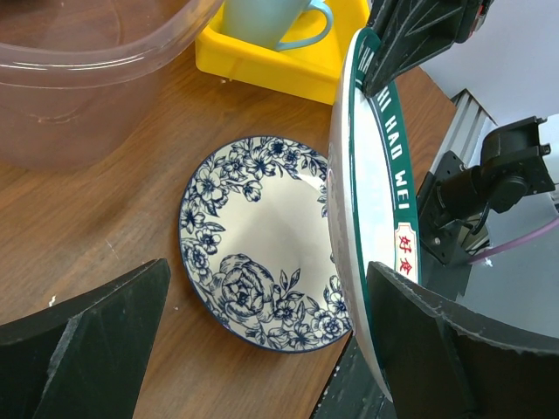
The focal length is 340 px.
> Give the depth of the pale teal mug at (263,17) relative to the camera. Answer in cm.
approximately 35.4 cm
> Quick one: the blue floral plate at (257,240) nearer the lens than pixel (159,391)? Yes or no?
no
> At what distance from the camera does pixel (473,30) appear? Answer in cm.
approximately 22.2 cm
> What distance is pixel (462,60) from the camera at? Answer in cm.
approximately 63.2 cm
